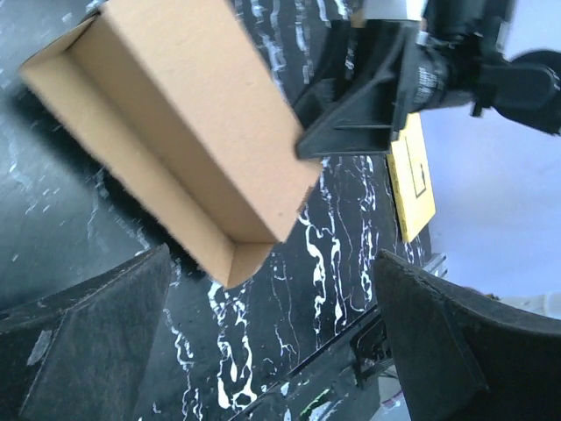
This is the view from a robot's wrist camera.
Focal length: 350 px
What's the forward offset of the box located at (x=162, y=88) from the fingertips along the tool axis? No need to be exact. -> 9 centimetres
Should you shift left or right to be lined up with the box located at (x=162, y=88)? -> left
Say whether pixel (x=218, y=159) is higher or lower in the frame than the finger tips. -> higher
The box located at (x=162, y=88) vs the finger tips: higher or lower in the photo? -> higher
